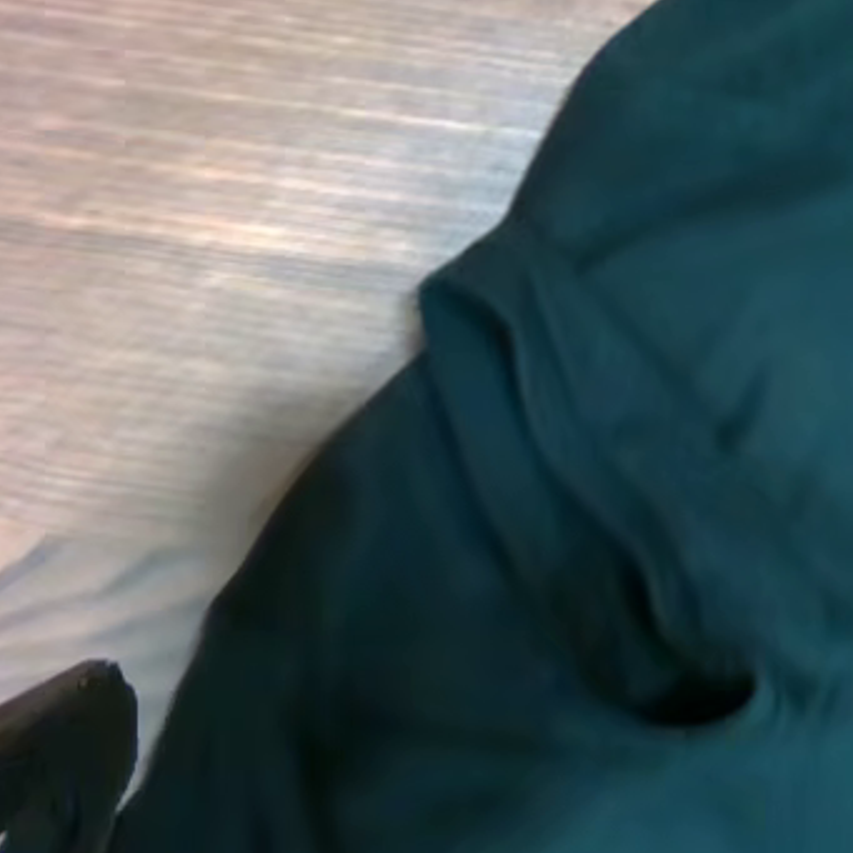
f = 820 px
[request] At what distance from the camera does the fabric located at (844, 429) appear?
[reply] about 25.0 cm
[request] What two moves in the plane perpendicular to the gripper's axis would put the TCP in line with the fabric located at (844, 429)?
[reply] 9.8 cm right, then 4.0 cm down
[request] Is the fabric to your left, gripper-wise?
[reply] nope
